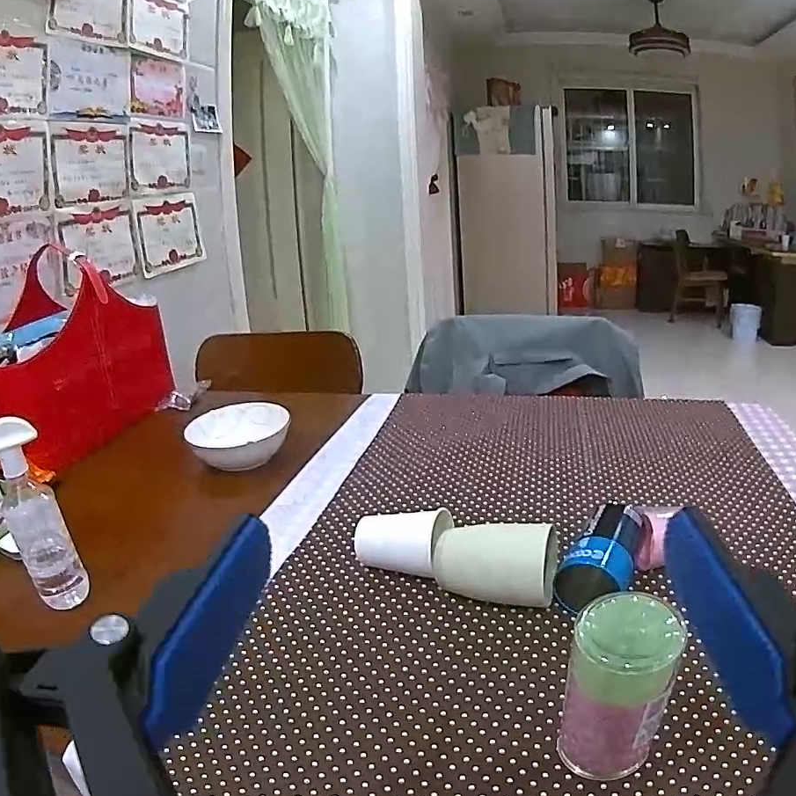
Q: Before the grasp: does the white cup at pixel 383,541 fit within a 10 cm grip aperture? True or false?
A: true
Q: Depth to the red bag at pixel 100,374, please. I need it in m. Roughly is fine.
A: 0.81
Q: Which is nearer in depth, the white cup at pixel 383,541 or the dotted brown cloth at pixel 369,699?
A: dotted brown cloth
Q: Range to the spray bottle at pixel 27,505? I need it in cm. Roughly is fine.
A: 40
